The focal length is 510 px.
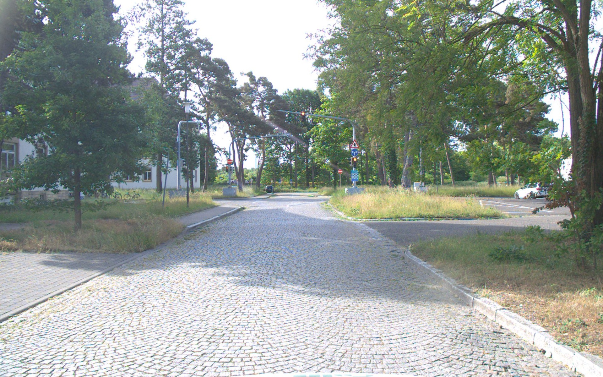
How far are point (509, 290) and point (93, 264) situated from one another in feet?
26.8

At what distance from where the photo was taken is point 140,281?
27.7 ft

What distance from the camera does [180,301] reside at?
6833mm

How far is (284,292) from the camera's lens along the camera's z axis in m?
7.24

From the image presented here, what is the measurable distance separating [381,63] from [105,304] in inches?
257

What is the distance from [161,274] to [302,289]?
300 cm

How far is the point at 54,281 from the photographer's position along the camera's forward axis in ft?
28.9

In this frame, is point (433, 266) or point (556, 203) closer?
point (556, 203)

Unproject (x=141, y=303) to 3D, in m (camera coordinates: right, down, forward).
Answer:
(-2.21, 1.50, 6.78)

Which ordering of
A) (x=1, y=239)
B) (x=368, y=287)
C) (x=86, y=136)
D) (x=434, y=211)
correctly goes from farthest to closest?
(x=434, y=211) > (x=86, y=136) > (x=1, y=239) > (x=368, y=287)

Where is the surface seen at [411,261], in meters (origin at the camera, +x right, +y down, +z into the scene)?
(2.19, 1.51, 10.57)

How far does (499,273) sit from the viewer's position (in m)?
7.61

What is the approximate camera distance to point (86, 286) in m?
8.62

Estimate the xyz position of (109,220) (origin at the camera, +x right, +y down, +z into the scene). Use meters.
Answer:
(-6.70, 1.13, 17.27)

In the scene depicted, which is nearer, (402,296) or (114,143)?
(402,296)

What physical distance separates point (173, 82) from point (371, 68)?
148 feet

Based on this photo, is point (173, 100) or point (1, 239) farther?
point (173, 100)

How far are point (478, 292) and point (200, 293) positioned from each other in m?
3.92

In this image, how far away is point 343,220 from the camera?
901 inches

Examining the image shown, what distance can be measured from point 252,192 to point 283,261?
5631 centimetres

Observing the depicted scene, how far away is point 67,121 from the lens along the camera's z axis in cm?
1389

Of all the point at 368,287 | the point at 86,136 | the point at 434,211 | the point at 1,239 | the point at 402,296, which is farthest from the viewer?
the point at 434,211

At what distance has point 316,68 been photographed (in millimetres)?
12414
